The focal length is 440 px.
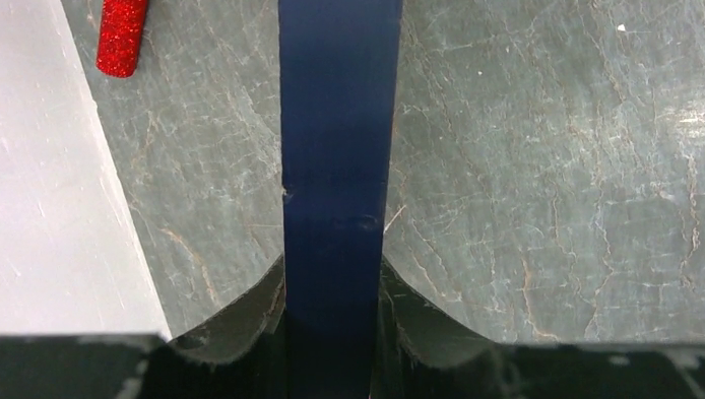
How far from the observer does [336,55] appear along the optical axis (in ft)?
0.267

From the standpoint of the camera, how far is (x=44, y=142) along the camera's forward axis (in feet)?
1.705

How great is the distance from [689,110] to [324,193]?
0.324 meters

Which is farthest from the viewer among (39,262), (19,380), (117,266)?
(117,266)

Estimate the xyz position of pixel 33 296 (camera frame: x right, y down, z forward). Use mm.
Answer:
(-389, 118, 518)

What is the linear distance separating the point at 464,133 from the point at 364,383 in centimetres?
30.2

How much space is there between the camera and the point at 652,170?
32.8 cm

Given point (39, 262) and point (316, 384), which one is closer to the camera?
point (316, 384)

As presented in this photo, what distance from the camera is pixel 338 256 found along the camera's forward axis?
96 mm

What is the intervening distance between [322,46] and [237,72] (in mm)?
396

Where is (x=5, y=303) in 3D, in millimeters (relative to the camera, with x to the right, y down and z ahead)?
(-402, 120, 492)

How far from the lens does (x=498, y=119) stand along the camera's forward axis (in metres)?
0.359

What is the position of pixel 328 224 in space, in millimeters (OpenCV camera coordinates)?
(-5, 5, 93)

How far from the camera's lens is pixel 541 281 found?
398mm

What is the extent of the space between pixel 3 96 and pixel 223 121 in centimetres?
25.5

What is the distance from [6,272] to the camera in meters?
0.492

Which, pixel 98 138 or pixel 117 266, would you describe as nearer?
pixel 98 138

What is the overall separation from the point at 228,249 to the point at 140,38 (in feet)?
0.869

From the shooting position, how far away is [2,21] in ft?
1.558

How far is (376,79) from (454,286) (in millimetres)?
383

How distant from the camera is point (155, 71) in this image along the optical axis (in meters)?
0.491

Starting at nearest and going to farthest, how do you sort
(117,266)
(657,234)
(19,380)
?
(19,380) < (657,234) < (117,266)

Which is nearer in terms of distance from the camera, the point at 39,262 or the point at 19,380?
the point at 19,380
